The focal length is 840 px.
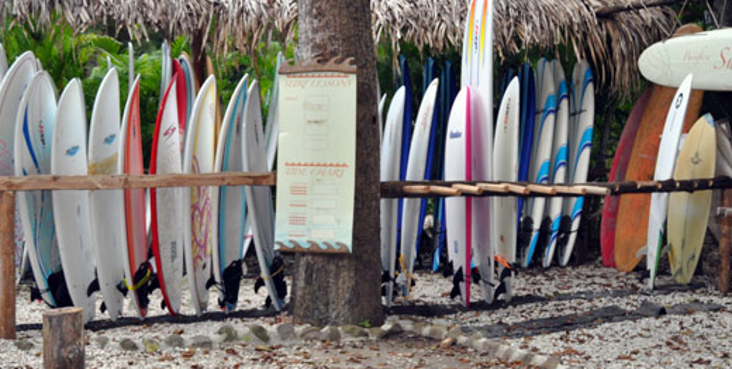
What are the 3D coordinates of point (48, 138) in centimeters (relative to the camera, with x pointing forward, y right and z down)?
(458, -177, -25)

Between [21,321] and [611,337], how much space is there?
3329 millimetres

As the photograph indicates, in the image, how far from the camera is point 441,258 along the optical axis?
253 inches

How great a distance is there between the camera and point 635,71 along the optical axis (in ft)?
21.6

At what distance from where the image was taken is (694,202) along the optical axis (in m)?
5.90

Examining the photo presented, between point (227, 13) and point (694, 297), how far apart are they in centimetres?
370

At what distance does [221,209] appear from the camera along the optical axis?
4.84 metres

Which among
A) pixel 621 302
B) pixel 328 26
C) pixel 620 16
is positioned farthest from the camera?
pixel 620 16

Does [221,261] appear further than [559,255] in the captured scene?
No

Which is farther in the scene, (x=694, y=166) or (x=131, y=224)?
(x=694, y=166)

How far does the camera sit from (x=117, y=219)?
15.1 feet

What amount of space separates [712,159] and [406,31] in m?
2.27

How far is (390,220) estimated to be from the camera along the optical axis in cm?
508

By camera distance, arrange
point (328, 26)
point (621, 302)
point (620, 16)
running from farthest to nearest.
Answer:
point (620, 16) > point (621, 302) > point (328, 26)

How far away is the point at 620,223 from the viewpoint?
6.48m

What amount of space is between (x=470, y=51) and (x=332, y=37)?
1.38 m

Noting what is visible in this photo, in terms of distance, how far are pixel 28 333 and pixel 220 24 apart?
2.59 meters

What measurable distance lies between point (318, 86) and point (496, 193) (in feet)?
3.91

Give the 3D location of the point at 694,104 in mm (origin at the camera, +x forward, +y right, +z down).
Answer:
(6154, 2377, -577)

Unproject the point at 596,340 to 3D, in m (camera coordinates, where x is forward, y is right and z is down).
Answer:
(4.43, 1.20, 0.81)

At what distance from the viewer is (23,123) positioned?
4308 mm

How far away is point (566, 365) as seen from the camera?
3.81 meters

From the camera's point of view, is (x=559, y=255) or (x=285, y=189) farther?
(x=559, y=255)
